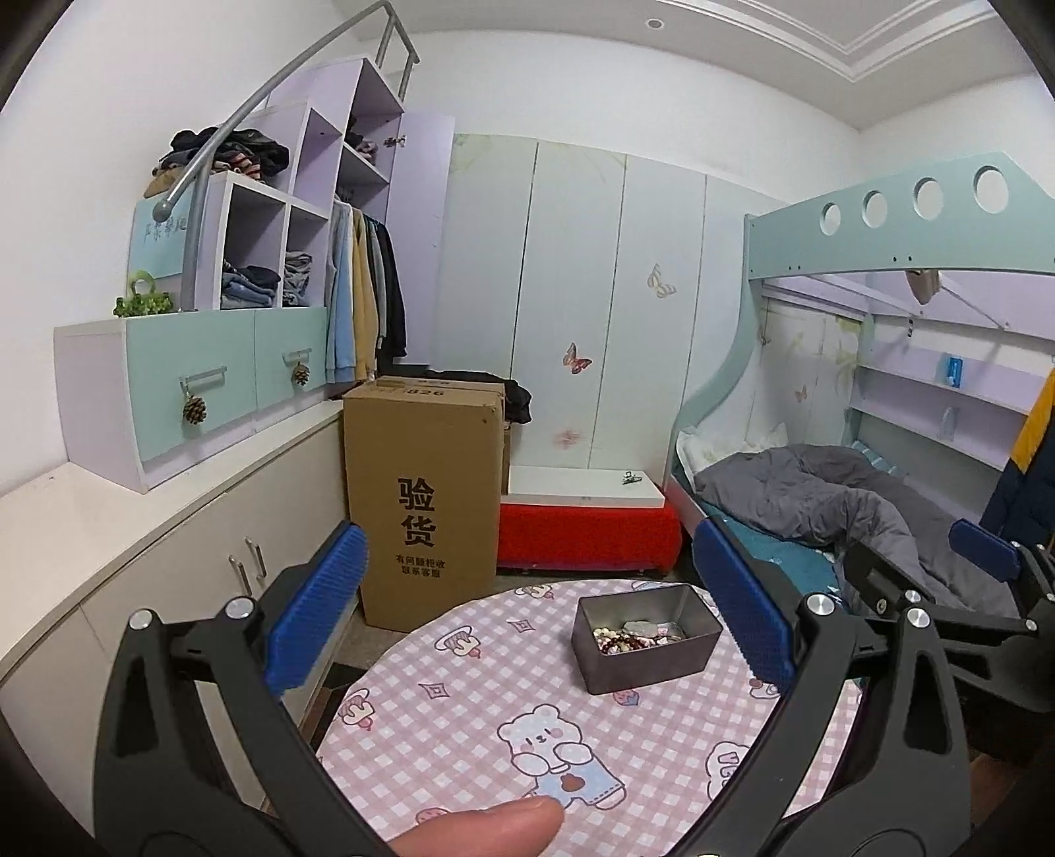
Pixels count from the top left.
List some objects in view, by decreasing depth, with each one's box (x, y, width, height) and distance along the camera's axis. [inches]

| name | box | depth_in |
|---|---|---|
| white pillow | [676, 423, 112, 56] | 64.7 |
| red fabric box | [498, 502, 184, 70] | 59.0 |
| dark clothes pile | [393, 367, 138, 57] | 58.4 |
| brown cardboard box | [344, 384, 159, 248] | 41.3 |
| folded jeans | [222, 279, 52, 28] | 25.2 |
| dark clothes pile | [157, 127, 132, 52] | 23.2 |
| brown pine cone | [183, 396, 24, 30] | 20.8 |
| dark gray rectangular box | [572, 585, 151, 110] | 17.0 |

